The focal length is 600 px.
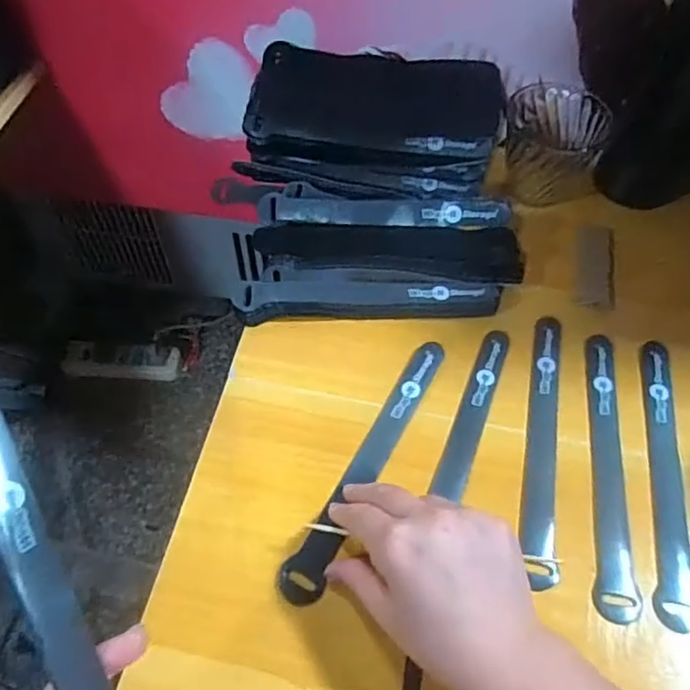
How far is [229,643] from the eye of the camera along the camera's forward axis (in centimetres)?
33.4

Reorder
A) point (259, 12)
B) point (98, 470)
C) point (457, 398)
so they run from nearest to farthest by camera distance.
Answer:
point (457, 398) < point (259, 12) < point (98, 470)

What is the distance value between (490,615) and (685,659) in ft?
0.483

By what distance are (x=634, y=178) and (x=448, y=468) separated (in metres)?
0.342

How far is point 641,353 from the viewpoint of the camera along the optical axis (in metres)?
0.453

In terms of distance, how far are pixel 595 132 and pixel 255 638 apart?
0.495 meters

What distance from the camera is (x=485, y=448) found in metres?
0.404

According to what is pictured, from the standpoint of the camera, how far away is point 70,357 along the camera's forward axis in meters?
0.988

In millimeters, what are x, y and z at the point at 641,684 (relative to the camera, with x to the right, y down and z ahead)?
(164, 188, 330)

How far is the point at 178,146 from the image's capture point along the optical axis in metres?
0.750

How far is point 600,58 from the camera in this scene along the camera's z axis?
52.8 cm

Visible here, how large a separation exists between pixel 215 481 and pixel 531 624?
7.99 inches

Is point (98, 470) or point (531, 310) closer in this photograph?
point (531, 310)

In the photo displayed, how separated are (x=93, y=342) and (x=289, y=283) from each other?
65.9cm

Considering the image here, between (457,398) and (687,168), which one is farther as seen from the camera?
(687,168)

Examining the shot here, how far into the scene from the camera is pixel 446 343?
0.451 metres

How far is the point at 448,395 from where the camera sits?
0.425 m

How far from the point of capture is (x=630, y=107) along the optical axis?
52.8 cm

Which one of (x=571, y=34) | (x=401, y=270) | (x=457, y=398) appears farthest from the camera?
(x=571, y=34)

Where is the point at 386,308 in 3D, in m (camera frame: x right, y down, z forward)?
(0.033, -0.029, 0.469)

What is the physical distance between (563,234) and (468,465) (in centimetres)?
24.9

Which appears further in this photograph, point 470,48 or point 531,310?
point 470,48

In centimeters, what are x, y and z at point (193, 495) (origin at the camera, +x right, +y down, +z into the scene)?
(-9.6, 9.6, 37.8)
